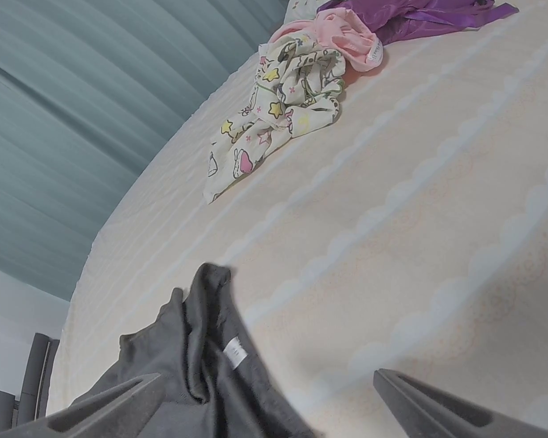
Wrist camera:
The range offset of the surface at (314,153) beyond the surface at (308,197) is 3.5 cm.
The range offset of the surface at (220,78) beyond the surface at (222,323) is 116.7 cm.
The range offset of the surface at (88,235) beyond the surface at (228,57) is 28.0 cm.
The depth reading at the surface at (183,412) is 14.2 cm.
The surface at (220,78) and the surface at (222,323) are 155.5 cm apart.
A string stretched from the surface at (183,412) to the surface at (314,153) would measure 28.4 cm.
